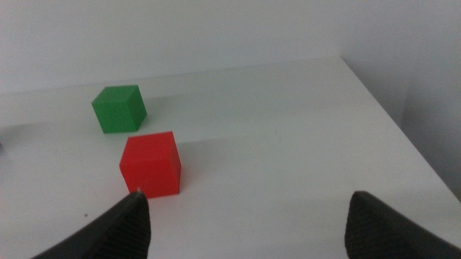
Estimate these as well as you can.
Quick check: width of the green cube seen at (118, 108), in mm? I'd put it at 72 mm.
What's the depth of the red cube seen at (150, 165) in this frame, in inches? I'd estimate 12.6 in.
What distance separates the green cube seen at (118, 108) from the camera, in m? Depth: 0.448 m.
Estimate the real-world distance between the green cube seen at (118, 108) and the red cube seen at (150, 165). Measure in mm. Around 161 mm.
